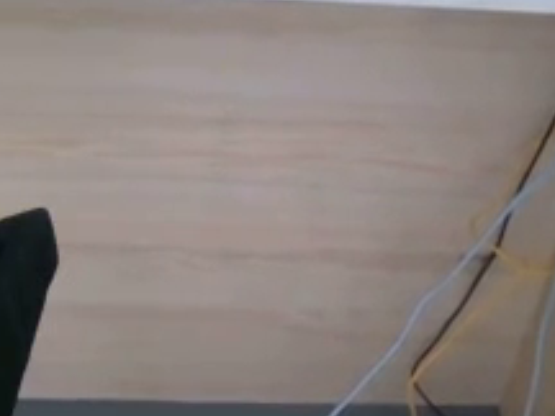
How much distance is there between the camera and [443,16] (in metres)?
0.845

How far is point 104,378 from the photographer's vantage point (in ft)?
4.064

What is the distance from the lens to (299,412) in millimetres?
1250

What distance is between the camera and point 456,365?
1.190 meters

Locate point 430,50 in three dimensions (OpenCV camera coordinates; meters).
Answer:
(0.152, -0.155, 0.865)

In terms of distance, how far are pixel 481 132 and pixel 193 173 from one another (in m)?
0.319

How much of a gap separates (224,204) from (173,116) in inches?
5.16

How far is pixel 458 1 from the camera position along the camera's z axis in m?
0.284

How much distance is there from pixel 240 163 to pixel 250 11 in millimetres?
184

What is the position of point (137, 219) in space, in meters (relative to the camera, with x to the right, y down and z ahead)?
(-0.163, 0.016, 1.031)

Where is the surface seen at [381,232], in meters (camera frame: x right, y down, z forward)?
(0.125, 0.031, 1.030)

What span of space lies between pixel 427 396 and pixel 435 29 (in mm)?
595

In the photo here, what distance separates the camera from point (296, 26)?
858mm

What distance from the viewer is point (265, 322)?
1144mm

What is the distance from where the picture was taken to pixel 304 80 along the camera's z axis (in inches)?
35.29

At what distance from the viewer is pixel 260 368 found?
3.969 feet

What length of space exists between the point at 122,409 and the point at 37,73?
55.5 cm

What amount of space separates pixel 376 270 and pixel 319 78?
29.0 centimetres
